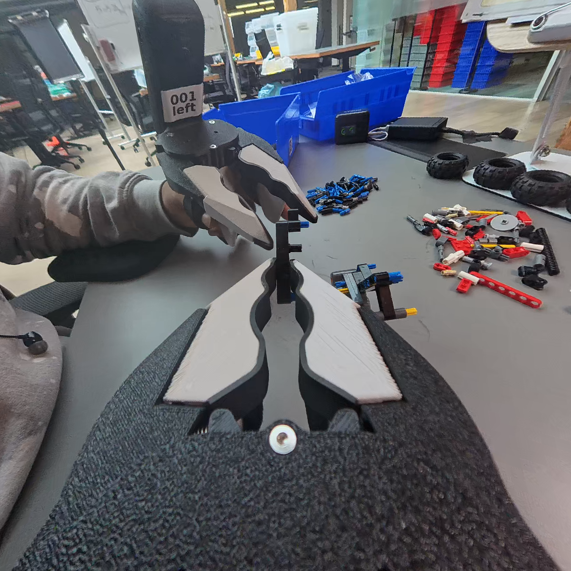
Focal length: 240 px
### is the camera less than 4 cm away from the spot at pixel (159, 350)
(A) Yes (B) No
(B)

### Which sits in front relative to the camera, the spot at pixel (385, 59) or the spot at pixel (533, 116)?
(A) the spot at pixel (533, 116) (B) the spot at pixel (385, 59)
(A)

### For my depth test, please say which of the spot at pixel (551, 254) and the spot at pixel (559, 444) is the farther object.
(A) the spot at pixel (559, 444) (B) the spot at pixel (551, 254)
(B)

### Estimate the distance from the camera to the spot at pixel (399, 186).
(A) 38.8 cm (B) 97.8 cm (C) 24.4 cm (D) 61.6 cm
(A)

